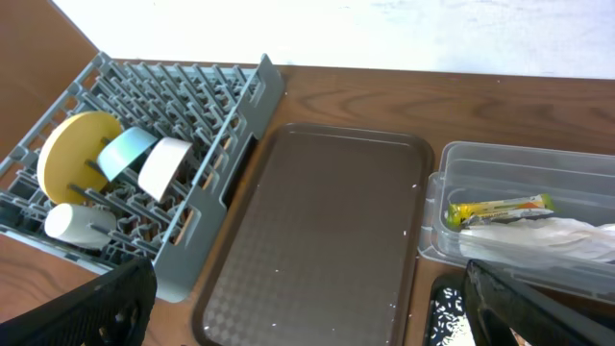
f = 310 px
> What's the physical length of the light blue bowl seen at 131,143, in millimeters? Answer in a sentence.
The longest measurement of the light blue bowl seen at 131,143 is around 102 mm.
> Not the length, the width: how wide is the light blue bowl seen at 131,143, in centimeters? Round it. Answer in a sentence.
The true width of the light blue bowl seen at 131,143 is 5 cm.
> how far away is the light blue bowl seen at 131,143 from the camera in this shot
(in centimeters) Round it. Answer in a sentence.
Measured from the camera, the light blue bowl seen at 131,143 is 56 cm away.
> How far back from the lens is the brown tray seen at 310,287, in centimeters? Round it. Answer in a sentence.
Measured from the camera, the brown tray seen at 310,287 is 45 cm away.
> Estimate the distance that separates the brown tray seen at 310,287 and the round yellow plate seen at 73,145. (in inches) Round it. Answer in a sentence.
A string stretched from the brown tray seen at 310,287 to the round yellow plate seen at 73,145 would measure 18 in.
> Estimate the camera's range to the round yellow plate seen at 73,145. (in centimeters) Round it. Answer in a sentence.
From the viewpoint of this photo, the round yellow plate seen at 73,145 is 52 cm away.
